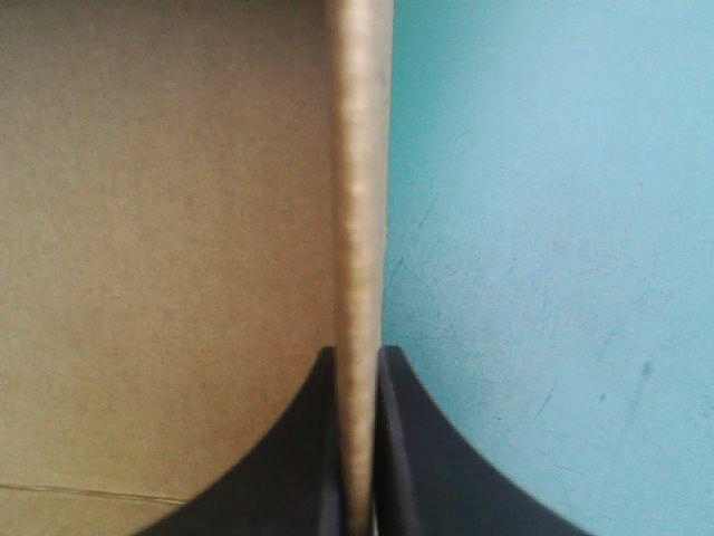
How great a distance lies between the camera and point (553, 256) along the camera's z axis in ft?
1.417

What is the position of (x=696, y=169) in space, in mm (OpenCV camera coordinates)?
(268, -57, 437)

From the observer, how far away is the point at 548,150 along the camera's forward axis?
46.3cm

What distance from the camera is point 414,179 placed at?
47.3 cm

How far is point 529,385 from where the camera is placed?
1.321ft

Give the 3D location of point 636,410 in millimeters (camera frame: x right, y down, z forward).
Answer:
(195, 117, 386)

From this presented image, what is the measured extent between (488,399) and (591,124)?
0.243m

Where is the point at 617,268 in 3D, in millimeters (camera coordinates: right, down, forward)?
(199, 20, 421)

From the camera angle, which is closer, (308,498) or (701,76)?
(308,498)

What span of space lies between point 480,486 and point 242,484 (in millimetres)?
30

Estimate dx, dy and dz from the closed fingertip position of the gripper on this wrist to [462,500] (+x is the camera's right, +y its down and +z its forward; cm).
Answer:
(1.2, -0.1, -5.6)

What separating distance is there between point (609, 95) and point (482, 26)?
0.131 meters

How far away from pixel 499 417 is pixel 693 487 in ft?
0.422

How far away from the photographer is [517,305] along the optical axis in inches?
16.69

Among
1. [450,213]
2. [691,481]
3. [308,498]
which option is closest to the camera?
[308,498]

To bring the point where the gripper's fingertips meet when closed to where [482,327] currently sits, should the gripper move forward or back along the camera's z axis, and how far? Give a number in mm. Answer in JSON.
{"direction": "forward", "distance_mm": 300}

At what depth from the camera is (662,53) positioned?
1.556 feet

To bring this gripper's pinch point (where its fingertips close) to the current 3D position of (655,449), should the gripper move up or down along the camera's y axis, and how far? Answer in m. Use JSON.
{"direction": "down", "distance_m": 0.108}

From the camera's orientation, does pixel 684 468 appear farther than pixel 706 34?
No

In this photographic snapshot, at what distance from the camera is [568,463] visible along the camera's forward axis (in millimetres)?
382

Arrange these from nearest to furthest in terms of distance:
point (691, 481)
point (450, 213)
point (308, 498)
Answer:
point (308, 498)
point (691, 481)
point (450, 213)

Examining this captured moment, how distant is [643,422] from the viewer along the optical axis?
0.383m

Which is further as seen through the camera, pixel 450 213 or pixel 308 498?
pixel 450 213

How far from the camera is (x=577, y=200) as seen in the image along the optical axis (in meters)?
0.444

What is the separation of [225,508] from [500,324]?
0.380m

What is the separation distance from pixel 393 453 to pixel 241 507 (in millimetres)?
26

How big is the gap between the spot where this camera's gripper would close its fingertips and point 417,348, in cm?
31.0
